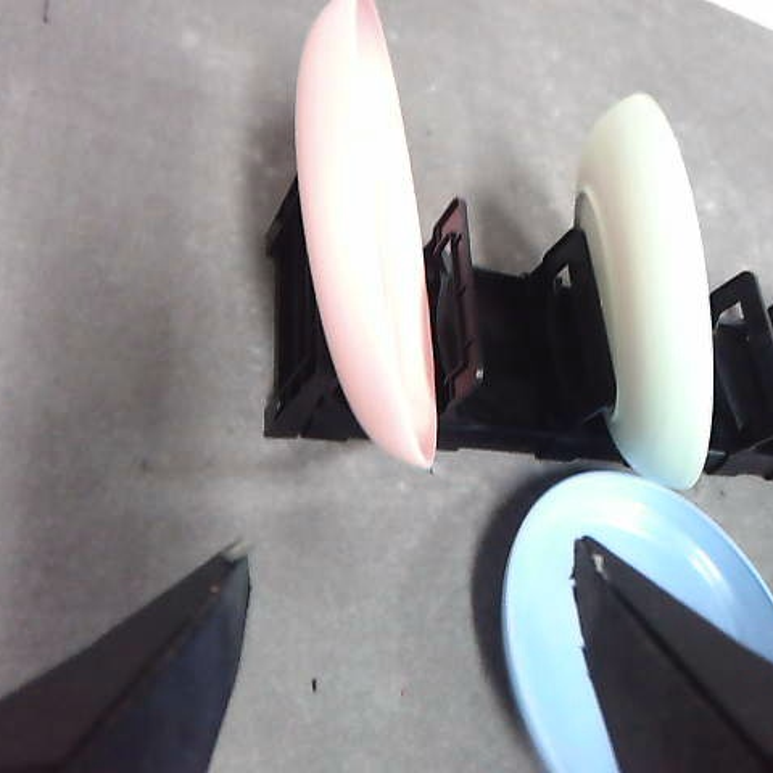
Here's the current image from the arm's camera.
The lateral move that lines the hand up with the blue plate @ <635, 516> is 13 cm to the right.
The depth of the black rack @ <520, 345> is 45 cm.
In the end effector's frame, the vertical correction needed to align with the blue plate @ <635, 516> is 15 cm down.
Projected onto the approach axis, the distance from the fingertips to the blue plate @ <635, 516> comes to 27 cm.
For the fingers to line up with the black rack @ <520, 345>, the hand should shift 7 cm to the right.
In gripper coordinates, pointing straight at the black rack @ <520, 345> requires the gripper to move down.
